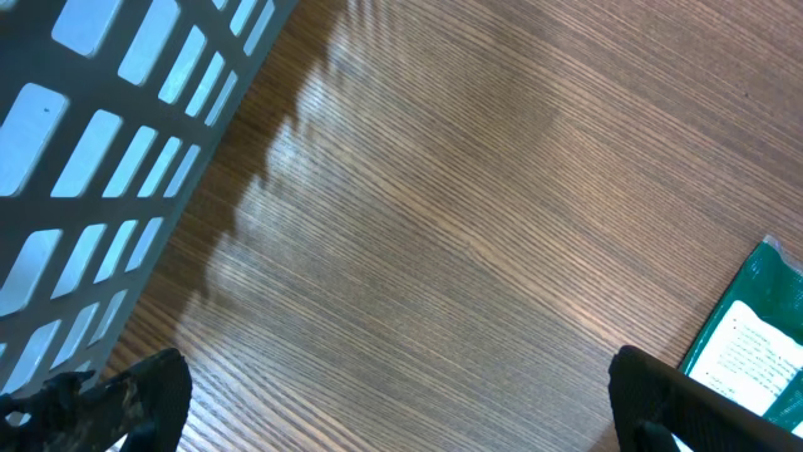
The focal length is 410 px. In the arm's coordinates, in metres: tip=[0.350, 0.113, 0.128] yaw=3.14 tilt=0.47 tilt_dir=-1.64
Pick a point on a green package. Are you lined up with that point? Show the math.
Green package: at (765, 288)
Where the gripper would land: (393, 288)
Gap right in the image ≈ 0.222 m
Gap up in the image ≈ 0.002 m
Image right, in the arm's axes = (cos(yaw), sin(yaw)) = (cos(3.14), sin(3.14)) = (-1.000, 0.002)
Image up, in the arm's axes = (-sin(yaw), cos(yaw)) = (-0.002, -1.000)
Move = gap right × image right + gap up × image up = 0.222 × (-1.000, 0.002) + 0.002 × (-0.002, -1.000) = (-0.222, -0.002) m
Goal = tip + move = (0.350, 0.113) + (-0.222, -0.002) = (0.128, 0.111) m
Length of the move = √((-0.222)² + (-0.002)²) = 0.222 m
Lined up (within 0.02 m)? 0.222 ≥ 0.02, so no
